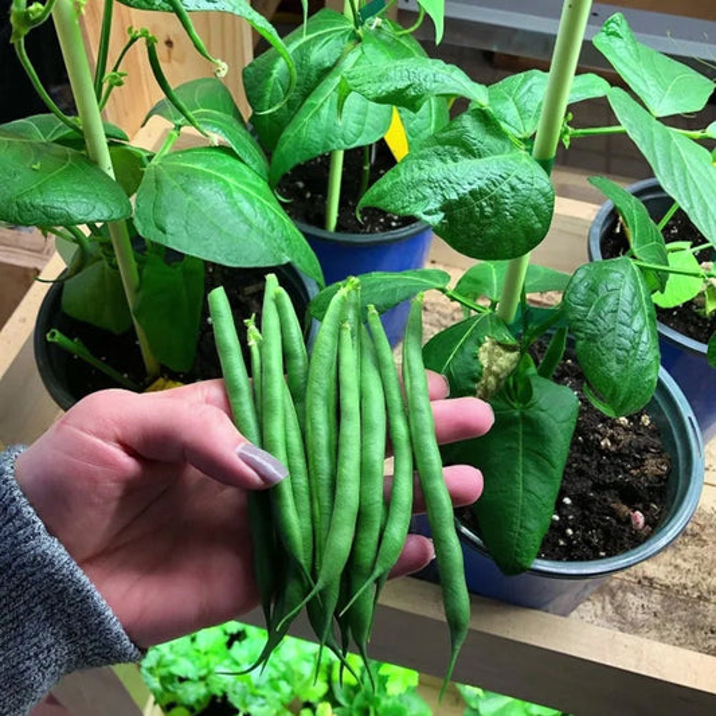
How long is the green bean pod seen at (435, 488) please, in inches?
5.8 inches
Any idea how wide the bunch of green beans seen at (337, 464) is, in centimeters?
7.2 centimeters
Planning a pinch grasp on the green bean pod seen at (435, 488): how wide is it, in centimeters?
0.8 centimeters
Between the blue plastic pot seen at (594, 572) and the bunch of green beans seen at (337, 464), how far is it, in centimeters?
13.4 centimeters
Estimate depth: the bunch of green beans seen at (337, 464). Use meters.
0.447 meters
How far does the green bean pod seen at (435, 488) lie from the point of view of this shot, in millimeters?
452 millimeters
